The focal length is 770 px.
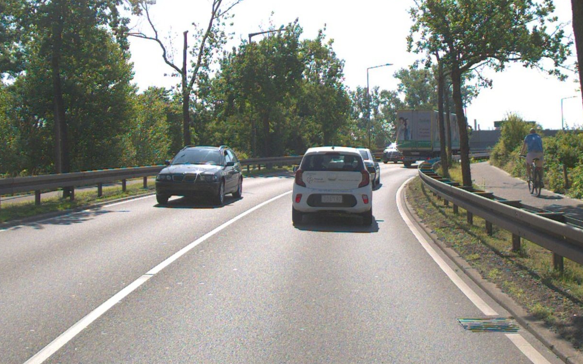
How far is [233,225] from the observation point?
14.8m

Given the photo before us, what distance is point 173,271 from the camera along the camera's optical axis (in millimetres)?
9355

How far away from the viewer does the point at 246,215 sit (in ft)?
55.6

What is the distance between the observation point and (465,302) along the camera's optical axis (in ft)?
24.8

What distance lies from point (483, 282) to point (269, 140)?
4776 centimetres

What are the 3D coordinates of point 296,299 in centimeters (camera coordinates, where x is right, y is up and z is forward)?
(5, -110, 773)

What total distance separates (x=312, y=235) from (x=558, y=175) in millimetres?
11832

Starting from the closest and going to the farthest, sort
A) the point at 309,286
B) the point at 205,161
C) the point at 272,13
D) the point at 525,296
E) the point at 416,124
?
the point at 525,296, the point at 309,286, the point at 205,161, the point at 272,13, the point at 416,124

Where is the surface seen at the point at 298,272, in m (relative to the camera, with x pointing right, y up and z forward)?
(0.09, -1.03, 9.34)

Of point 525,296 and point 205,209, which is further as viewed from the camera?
point 205,209

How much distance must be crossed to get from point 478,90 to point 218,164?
14412 millimetres

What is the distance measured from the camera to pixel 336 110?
64846mm

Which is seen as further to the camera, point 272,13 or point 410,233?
point 272,13

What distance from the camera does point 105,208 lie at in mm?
18143

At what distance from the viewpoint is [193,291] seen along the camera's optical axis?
8187 mm

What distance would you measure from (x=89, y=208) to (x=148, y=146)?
2345 cm

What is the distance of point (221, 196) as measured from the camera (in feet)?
67.0

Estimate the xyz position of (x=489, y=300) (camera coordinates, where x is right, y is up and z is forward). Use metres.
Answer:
(1.96, -1.12, 7.75)

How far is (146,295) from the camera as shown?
26.0 ft

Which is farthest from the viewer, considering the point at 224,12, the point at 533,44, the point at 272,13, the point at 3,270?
the point at 272,13

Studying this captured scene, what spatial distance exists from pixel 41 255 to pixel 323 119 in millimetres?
51109

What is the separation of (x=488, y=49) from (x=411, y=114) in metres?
33.2
